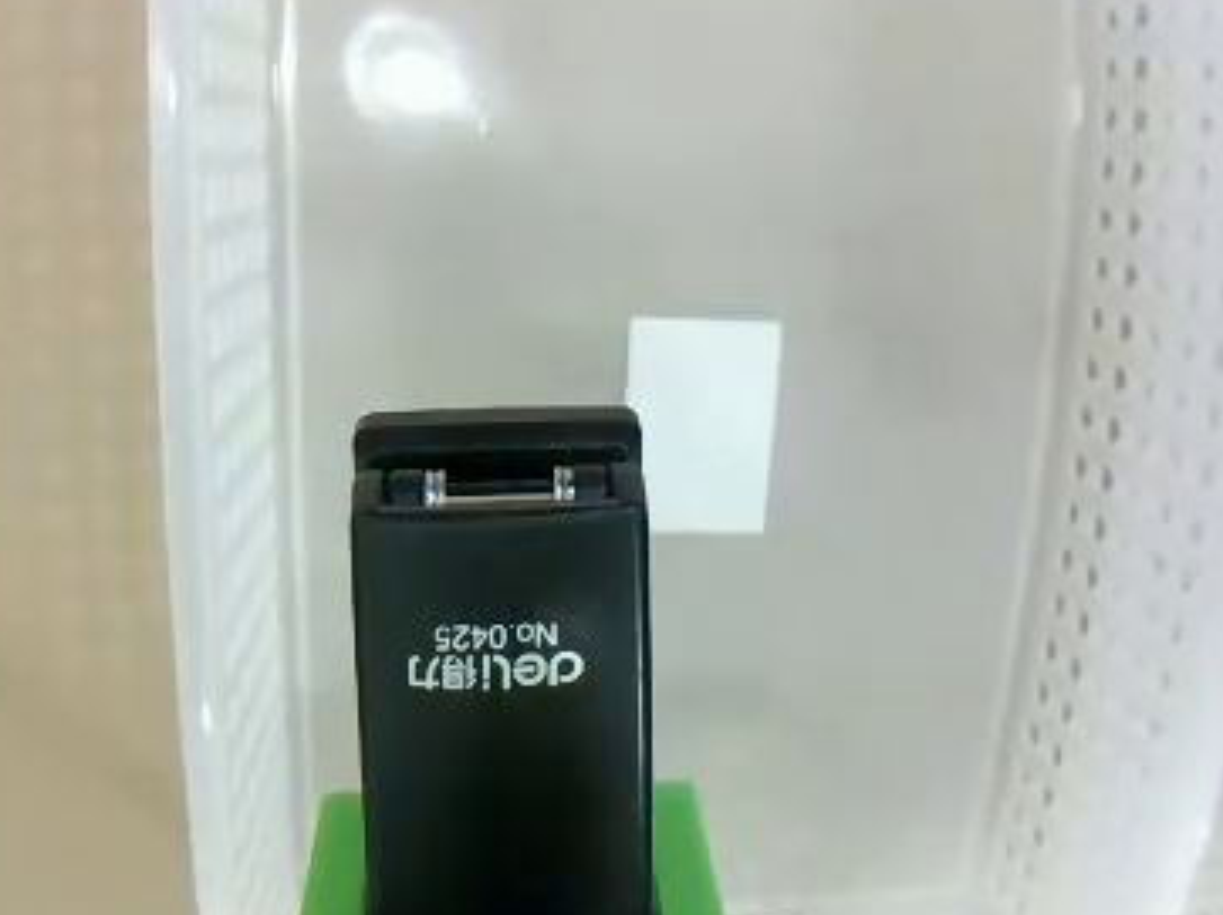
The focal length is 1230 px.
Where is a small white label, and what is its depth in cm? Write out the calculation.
Location: (701, 376)
Edges: (697, 533), (705, 320)
Size in pixels = √((705 - 697)² + (533 - 320)²) = 213 px
True size ≈ 5.0 cm
Distance = focal length × true size / size in pixels = 1230 × 5.0 / 213 = 28.9 cm
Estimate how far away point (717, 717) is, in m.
0.302
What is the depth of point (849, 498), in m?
0.286
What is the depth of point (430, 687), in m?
0.107
